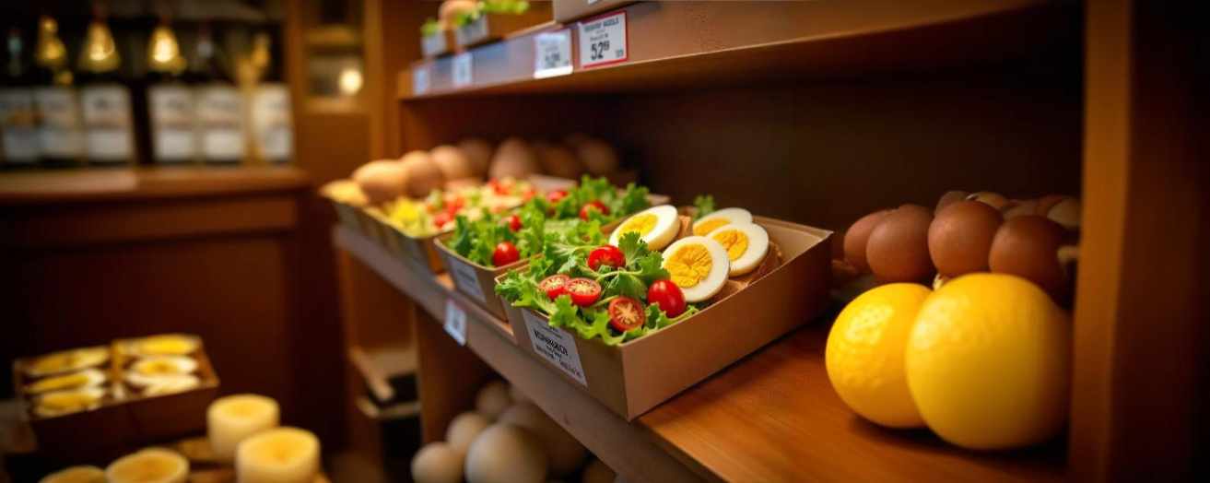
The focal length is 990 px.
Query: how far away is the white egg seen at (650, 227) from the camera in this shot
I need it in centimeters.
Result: That's 76.7 cm.
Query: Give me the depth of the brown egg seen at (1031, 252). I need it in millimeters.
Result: Close to 508 mm.
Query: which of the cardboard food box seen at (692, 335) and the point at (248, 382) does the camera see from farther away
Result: The point at (248, 382) is further.
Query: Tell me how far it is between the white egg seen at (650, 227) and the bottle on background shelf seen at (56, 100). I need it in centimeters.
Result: roughly 165.1 cm
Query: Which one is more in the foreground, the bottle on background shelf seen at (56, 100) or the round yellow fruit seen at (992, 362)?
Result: I'd say the round yellow fruit.
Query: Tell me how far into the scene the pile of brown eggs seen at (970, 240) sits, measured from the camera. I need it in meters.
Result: I'd estimate 0.542 m.
